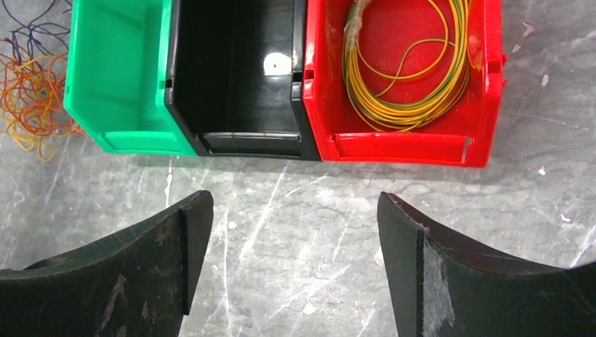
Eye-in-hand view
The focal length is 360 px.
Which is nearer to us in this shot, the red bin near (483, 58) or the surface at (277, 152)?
red bin near (483, 58)
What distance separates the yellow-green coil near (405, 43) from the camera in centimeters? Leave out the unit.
28.9
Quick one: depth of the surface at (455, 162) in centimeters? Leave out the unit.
24.3
